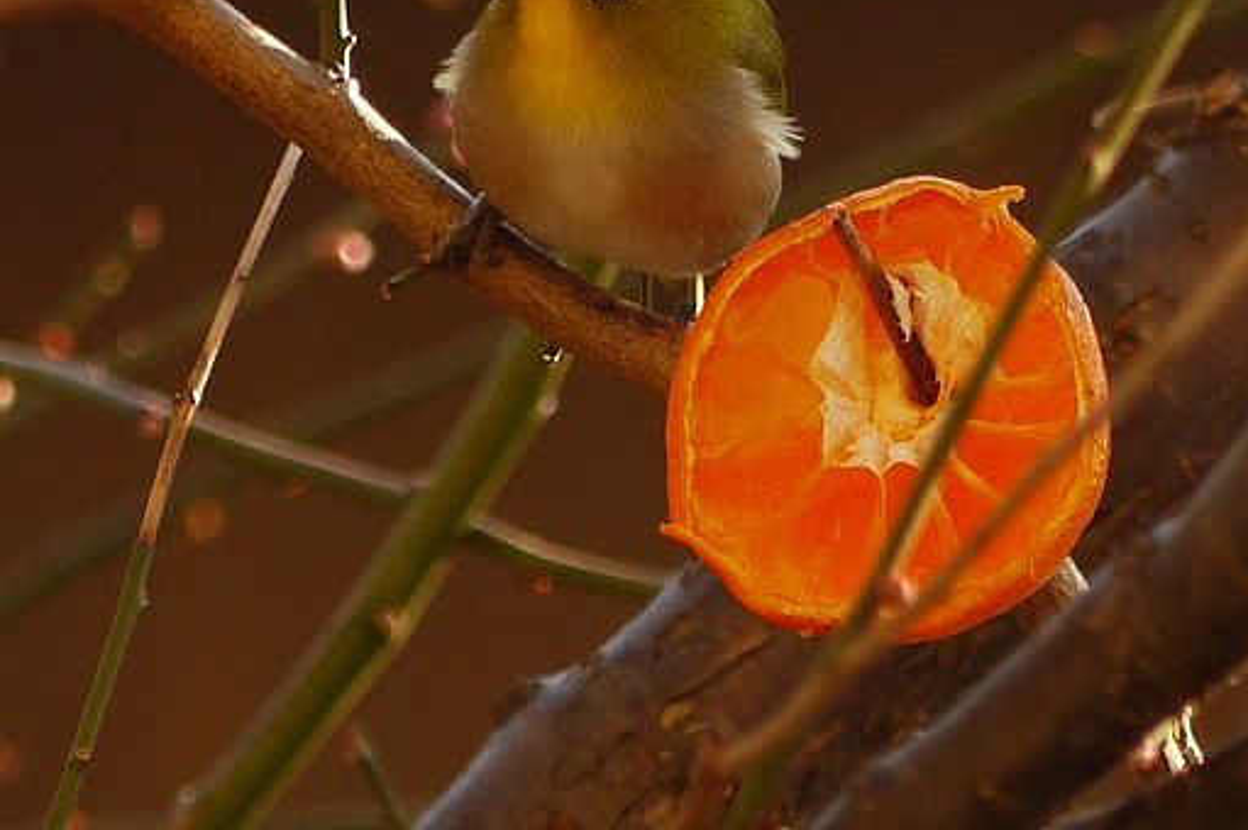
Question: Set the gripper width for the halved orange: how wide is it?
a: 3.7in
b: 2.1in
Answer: b

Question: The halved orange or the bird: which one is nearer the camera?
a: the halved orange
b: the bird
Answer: a

